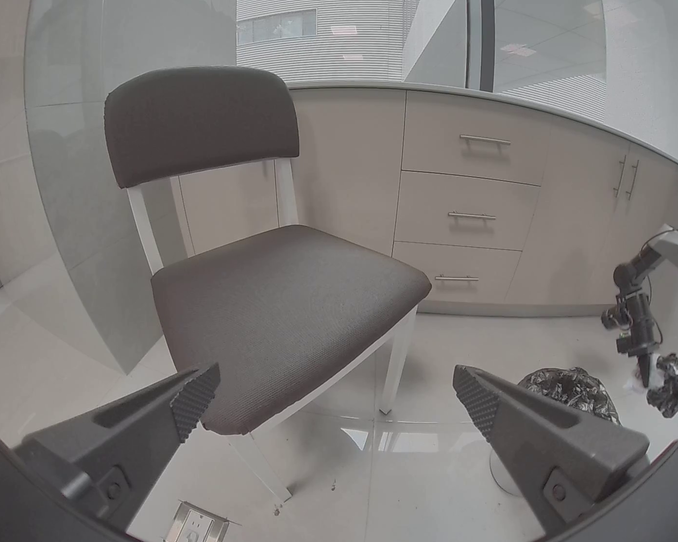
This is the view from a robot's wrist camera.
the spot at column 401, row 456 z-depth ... 53.6 centimeters
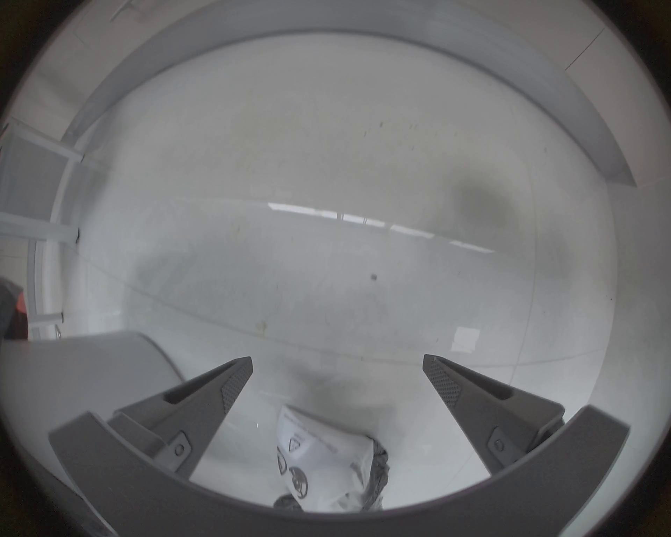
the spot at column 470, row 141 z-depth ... 14.4 centimeters
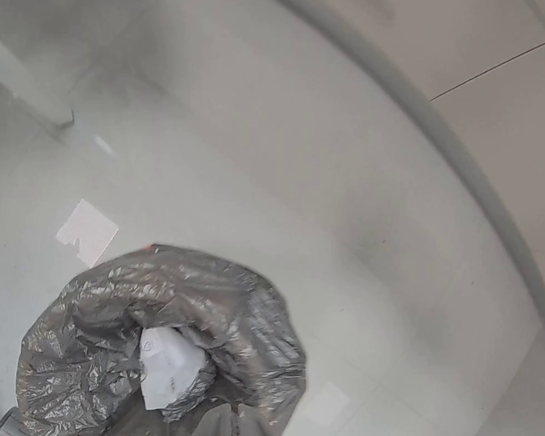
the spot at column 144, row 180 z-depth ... 42.8 centimeters
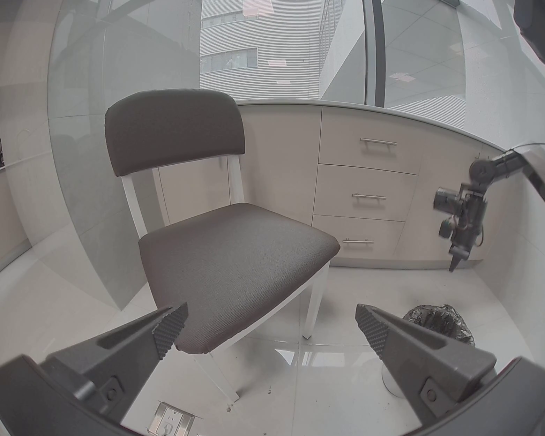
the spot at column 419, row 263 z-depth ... 89.3 centimeters
